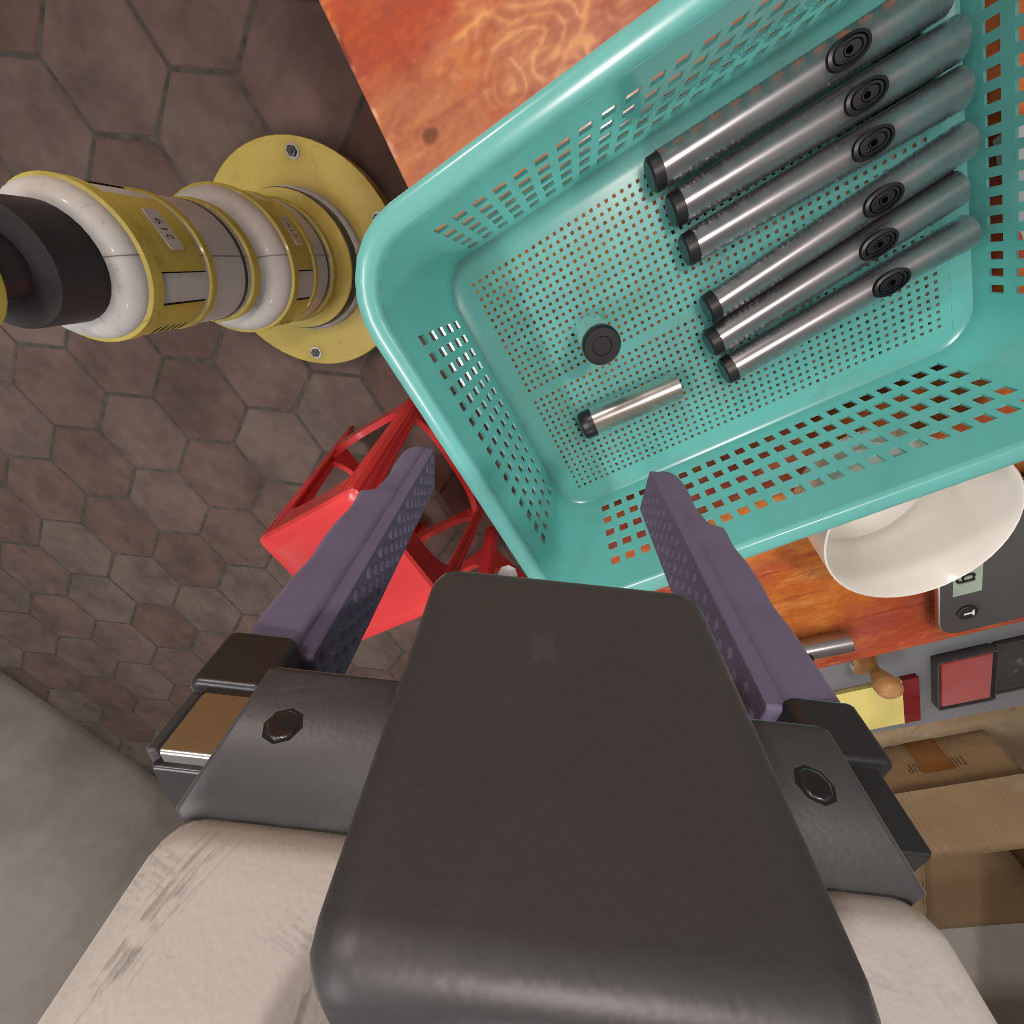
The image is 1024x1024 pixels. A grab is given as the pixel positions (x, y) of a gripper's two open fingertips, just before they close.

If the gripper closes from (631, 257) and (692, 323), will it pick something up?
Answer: No

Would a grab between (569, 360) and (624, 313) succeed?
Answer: Yes

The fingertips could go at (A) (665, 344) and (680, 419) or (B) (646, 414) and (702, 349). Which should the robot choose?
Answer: A

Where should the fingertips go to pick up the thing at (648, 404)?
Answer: [[618, 378], [634, 425]]

